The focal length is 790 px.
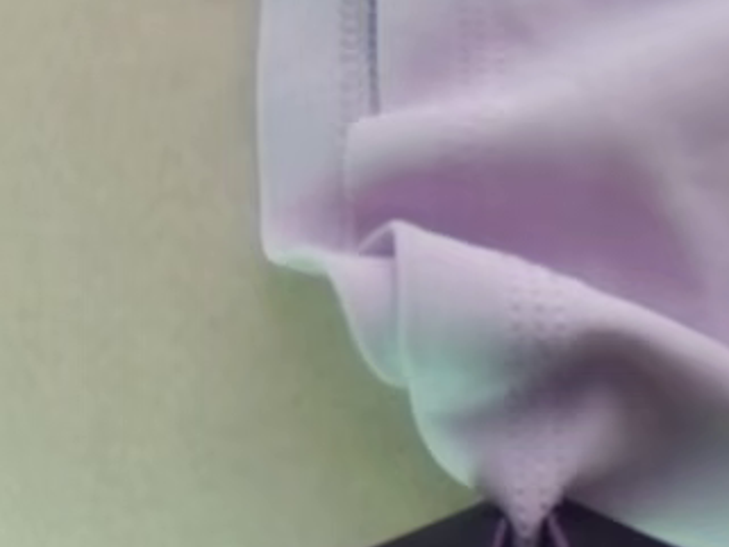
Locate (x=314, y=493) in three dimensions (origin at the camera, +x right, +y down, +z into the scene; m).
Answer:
(-0.008, 0.034, 0.119)

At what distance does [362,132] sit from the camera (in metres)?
0.111

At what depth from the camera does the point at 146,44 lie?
117 millimetres

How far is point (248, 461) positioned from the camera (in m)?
0.119

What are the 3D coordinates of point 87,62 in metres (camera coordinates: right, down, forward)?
(-0.046, -0.034, 0.118)

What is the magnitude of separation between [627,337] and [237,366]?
0.191 feet

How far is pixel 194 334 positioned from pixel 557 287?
2.17 inches

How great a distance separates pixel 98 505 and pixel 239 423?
0.030 meters

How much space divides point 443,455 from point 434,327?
2.0 cm

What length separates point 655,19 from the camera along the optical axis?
107 millimetres

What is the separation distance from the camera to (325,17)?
114 millimetres

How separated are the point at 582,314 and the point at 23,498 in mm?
97

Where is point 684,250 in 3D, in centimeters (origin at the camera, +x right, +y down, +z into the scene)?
(4.7, -0.4, 10.9)

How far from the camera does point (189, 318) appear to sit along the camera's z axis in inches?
4.67

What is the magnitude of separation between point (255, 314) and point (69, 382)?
0.112 ft

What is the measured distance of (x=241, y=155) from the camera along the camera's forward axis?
117 millimetres

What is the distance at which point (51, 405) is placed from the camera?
0.399ft

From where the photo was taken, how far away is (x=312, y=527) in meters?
0.119
